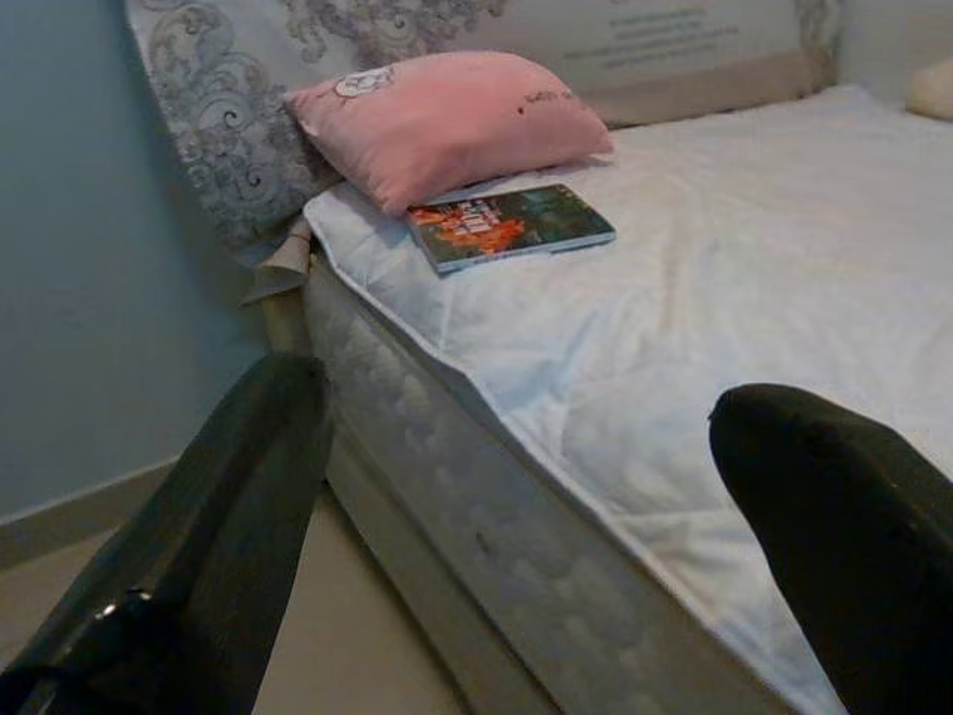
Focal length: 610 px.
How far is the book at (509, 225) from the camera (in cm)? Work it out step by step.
Actual span ≈ 20.1 cm
Edges: (418, 243), (593, 209)
Apparent span = √((593 - 418)² + (243 - 209)²) = 178 px
Distance = focal length × actual span / apparent span = 610 × 20.1 / 178 = 68.9 cm
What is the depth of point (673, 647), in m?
0.359
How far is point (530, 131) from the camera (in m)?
0.784
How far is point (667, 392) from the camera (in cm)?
42.4
